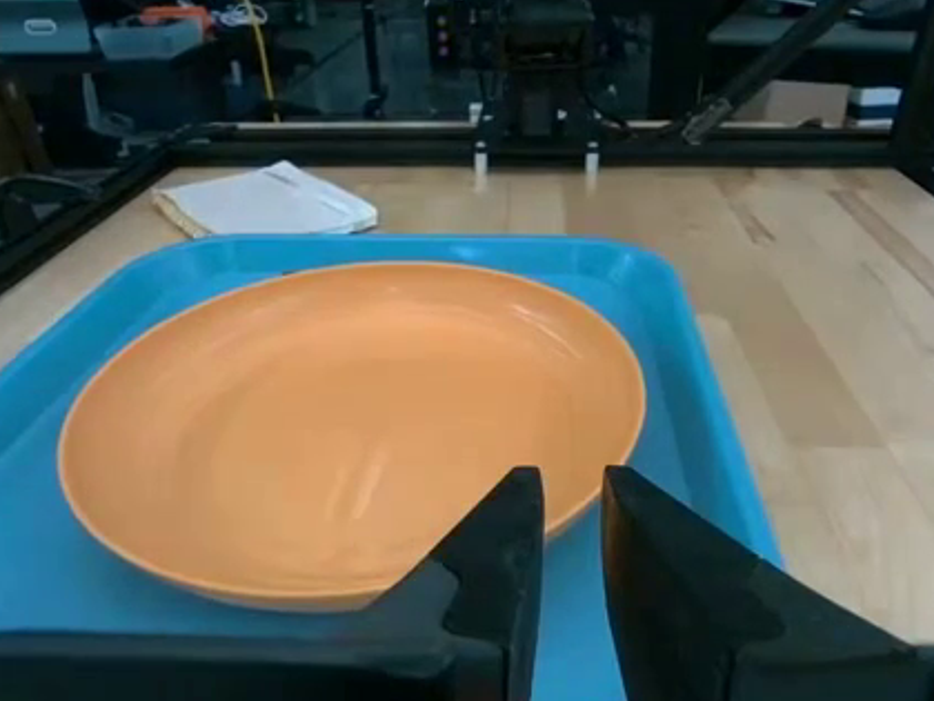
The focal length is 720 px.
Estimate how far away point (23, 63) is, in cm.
163.6
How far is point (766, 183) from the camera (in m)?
0.673
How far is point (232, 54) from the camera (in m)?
2.149
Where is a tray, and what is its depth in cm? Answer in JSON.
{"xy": [708, 390], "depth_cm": 33.8}
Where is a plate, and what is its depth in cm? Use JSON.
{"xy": [350, 421], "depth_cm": 35.7}
